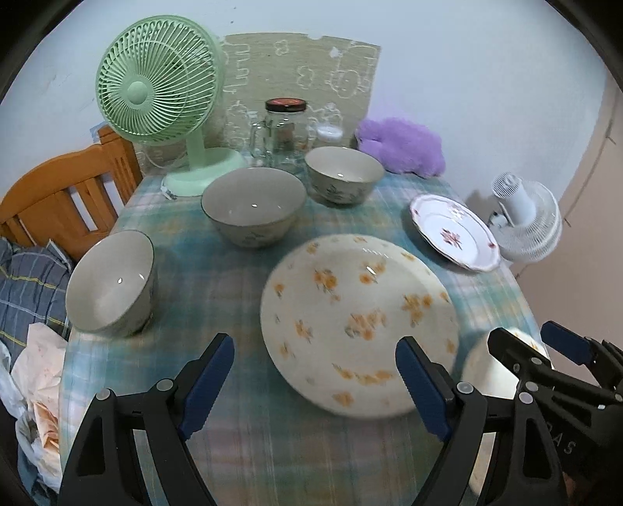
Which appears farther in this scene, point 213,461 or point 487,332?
point 487,332

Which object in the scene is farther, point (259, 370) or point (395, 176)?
point (395, 176)

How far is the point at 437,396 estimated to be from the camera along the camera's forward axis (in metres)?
0.066

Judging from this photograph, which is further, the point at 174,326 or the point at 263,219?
the point at 263,219

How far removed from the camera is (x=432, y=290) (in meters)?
0.244

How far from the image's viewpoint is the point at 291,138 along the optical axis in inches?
13.69

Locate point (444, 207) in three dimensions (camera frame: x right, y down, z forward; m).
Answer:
(0.233, -0.114, 0.372)

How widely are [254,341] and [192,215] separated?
0.222 meters

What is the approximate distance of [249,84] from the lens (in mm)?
353

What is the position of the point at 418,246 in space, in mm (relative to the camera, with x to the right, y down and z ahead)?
(153, -36, 327)

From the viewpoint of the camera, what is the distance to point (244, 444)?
6.24 inches

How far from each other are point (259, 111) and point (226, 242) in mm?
313

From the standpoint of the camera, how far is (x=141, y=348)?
194 mm

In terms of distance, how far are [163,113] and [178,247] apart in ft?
0.599

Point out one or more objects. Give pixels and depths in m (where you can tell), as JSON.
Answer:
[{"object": "blue plaid tablecloth", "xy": [218, 295], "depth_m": 0.246}, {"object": "green desk fan", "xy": [155, 85]}, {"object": "wooden chair", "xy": [58, 198]}, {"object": "purple plush", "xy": [401, 143], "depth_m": 0.419}]

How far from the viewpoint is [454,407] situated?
60 mm

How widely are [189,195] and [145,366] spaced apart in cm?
28.3

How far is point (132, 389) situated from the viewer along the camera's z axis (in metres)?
0.165
